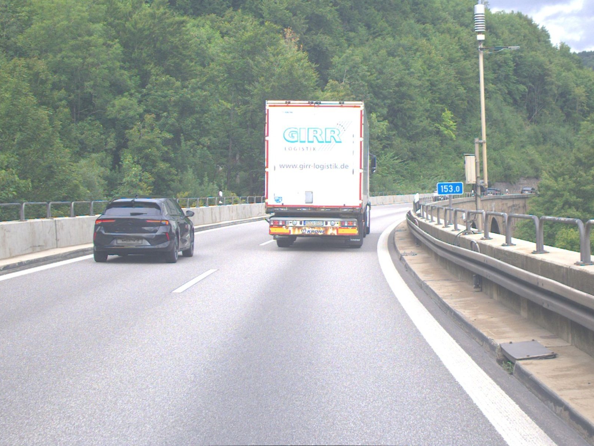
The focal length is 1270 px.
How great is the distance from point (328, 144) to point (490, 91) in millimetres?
12087

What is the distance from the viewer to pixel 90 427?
27.3 ft

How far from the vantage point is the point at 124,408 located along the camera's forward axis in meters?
9.21

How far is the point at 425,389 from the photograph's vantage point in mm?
9936

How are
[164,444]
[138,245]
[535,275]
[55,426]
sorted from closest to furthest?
[164,444], [55,426], [535,275], [138,245]

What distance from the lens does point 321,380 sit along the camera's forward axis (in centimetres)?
1054

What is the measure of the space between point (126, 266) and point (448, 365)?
14730 mm

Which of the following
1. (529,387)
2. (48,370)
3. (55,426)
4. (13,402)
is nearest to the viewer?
(55,426)

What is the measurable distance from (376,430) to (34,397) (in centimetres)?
269

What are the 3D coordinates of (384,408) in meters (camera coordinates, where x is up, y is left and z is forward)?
(-1.32, -0.63, 9.16)

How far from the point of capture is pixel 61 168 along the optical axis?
44801mm

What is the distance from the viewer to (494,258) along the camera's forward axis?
53.3 feet

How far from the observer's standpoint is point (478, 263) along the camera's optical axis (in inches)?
710

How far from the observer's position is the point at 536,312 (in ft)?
45.3

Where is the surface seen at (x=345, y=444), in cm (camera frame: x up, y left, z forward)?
(-134, -29, 775)

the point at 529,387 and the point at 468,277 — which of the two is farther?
the point at 468,277

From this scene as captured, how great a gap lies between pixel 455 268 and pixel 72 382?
14.0m

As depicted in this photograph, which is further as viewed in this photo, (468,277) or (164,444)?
(468,277)

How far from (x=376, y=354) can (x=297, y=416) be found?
3.44m

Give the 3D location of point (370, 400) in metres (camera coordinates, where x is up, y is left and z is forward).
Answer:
(-1.31, -0.55, 9.51)

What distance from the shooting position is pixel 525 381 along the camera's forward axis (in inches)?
411

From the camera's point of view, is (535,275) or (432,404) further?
(535,275)

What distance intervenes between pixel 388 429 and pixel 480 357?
12.8 feet
